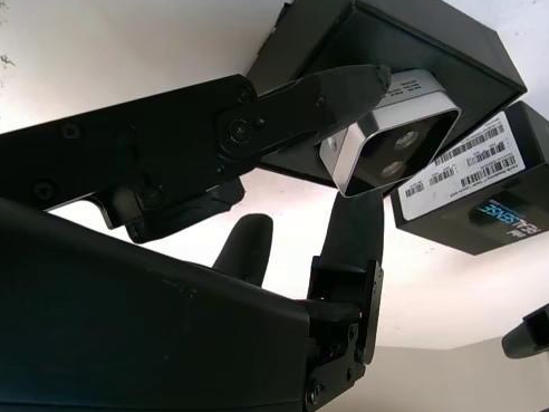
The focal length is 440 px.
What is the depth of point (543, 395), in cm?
112.7
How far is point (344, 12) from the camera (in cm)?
13.5
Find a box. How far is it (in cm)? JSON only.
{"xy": [518, 181], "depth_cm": 22.3}
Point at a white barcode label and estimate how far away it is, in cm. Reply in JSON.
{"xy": [488, 157], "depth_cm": 23.2}
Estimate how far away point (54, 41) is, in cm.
17.9
